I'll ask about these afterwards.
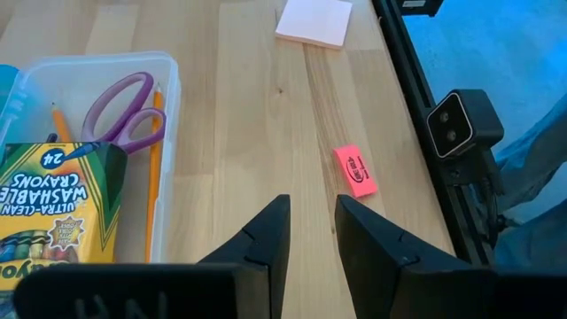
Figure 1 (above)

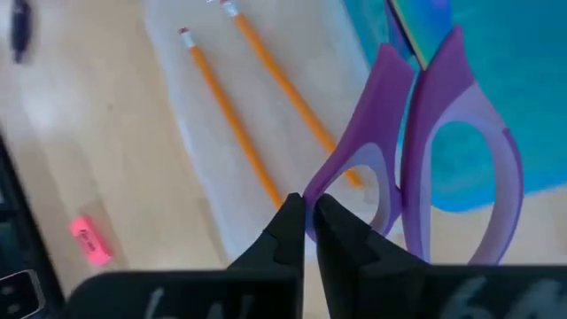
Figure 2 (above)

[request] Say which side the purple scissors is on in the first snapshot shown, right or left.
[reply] Left.
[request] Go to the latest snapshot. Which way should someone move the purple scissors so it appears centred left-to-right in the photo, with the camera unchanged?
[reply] Left.
